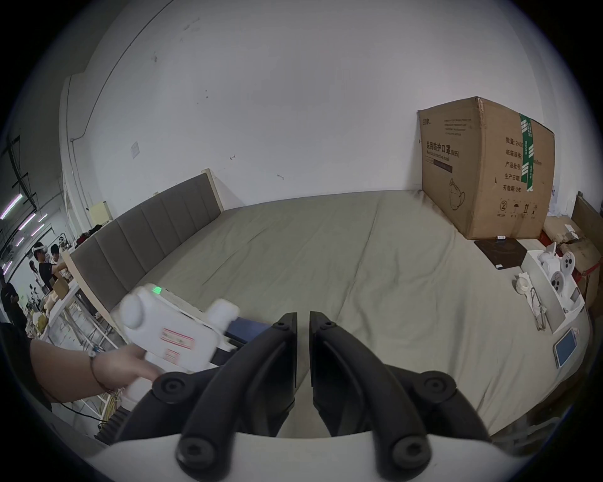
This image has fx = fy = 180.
The distance from the camera to the spot at pixel x=191, y=218 is 107.7 cm.
The spot at pixel x=395, y=241 is at a depth of 55.0 cm.
Looking through the camera, the spot at pixel x=368, y=355 is about 6.1 cm away.
Relative to the camera, the spot at pixel x=275, y=271 sits at a depth of 55.2 cm.
From the viewpoint of this photo, the spot at pixel x=237, y=246 is 75.8 cm away.
A string stretched from the spot at pixel x=290, y=218 to the spot at pixel x=368, y=355 would measure 86.1 cm.
The estimated depth of the spot at pixel x=319, y=281 from the camera is 47.5 cm.
